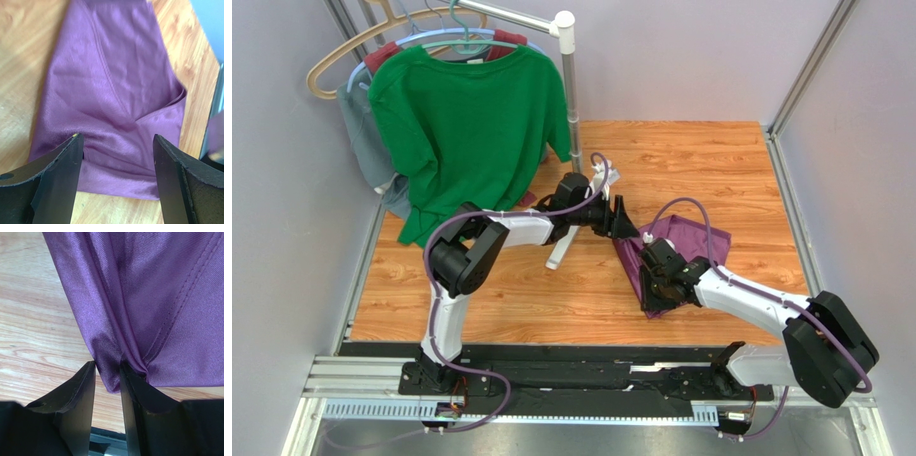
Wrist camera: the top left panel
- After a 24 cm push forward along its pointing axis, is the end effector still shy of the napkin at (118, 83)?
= no
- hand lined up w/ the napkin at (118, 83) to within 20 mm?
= no
